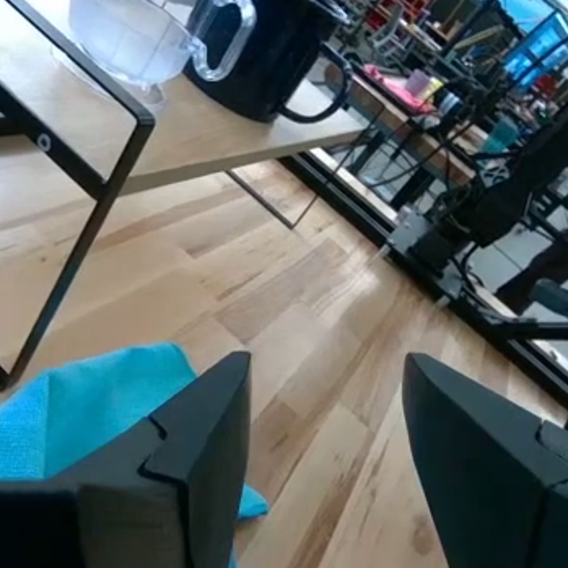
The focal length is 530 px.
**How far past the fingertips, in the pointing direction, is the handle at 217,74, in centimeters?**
It's 20.7 cm.

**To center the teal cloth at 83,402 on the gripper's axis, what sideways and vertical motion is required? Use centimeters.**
Move 12.5 cm to the left and 10.5 cm down.

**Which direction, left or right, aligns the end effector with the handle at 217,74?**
Going by the photo, left.

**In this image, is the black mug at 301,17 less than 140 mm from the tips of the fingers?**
Nope.

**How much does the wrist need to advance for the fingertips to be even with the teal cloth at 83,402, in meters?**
I'd say 0.157 m.

